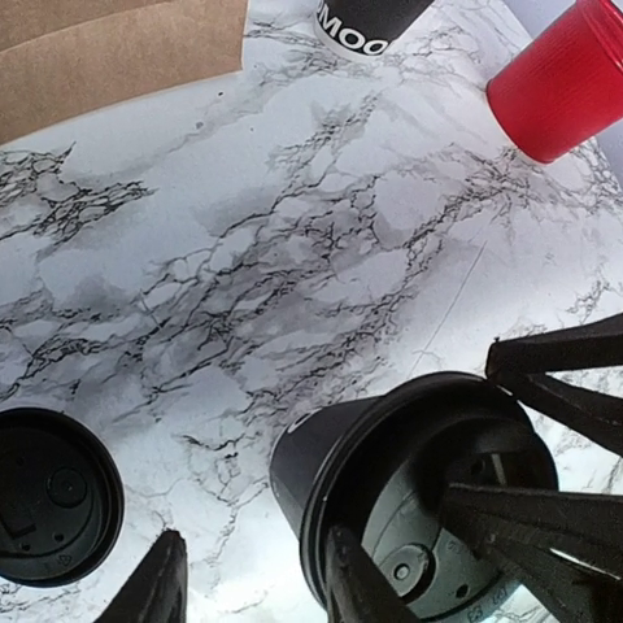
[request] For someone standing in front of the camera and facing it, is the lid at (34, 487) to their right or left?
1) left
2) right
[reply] 2
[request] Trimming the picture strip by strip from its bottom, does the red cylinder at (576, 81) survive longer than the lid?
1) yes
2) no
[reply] 1
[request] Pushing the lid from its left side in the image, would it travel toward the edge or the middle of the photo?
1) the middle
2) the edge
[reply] 1
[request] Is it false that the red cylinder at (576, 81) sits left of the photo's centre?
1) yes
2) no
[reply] 1
